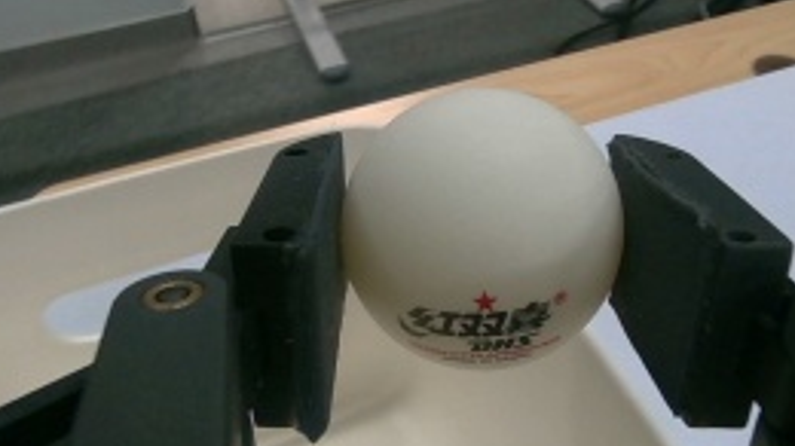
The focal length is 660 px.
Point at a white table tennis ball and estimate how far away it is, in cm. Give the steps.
Location: (481, 197)
Endpoints: (483, 90), (483, 368)
Apparent size = 368 - 90 = 278 px
Actual size ≈ 4.4 cm
Distance = focal length · actual size / apparent size = 660 · 4.4 / 278 = 10.4 cm
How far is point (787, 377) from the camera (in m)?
0.076
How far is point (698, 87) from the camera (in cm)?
49.6
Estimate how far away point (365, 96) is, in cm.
151.8
